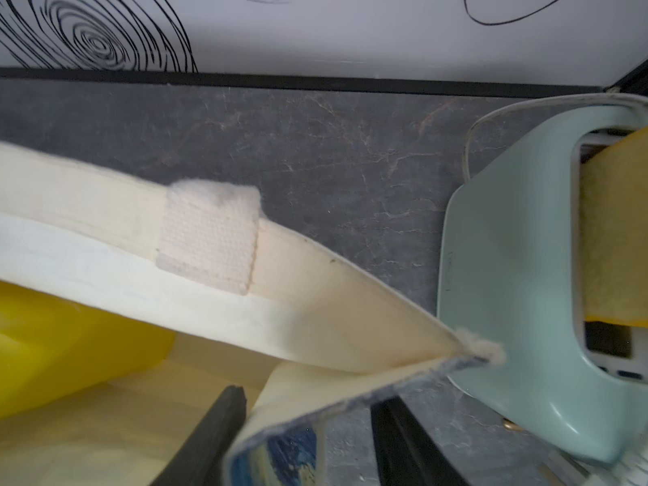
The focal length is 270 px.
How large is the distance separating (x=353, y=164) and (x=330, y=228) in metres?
0.089

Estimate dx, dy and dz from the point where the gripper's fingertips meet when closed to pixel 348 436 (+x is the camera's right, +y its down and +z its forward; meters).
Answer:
(0.033, 0.154, 0.216)

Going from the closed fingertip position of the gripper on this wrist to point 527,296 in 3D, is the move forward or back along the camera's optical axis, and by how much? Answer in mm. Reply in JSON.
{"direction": "forward", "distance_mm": 97}

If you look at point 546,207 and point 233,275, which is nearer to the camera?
point 233,275

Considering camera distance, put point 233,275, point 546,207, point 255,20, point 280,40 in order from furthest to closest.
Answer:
point 280,40 → point 255,20 → point 546,207 → point 233,275

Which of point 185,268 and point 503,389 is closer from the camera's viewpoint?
point 185,268

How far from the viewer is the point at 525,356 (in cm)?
18.8

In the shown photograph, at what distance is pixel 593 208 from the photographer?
194mm

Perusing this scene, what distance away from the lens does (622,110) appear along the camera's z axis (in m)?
0.198

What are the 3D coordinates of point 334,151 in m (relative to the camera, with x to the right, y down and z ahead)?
(0.013, -0.117, 0.375)

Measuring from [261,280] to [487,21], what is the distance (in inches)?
16.11

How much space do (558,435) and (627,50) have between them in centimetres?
43.6

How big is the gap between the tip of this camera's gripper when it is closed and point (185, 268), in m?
0.061

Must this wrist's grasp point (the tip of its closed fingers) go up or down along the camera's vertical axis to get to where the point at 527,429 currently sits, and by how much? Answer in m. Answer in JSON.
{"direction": "down", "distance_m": 0.071}

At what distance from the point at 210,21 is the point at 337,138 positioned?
223 mm

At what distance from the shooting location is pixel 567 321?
0.176 meters

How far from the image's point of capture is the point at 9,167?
9.6 cm

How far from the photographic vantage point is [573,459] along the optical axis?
0.568ft

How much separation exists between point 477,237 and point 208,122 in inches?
14.49

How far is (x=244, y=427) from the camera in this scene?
0.245 feet

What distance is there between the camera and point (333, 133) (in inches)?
14.97

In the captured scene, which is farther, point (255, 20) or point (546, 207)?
point (255, 20)

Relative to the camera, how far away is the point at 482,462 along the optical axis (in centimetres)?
30.8

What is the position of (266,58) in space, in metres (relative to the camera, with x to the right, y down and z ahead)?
(-0.086, -0.255, 0.399)

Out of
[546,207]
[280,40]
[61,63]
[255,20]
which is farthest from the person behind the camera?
[61,63]

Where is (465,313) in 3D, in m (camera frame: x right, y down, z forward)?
(0.133, 0.062, 0.266)

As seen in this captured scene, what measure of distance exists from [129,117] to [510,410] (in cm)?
54.3
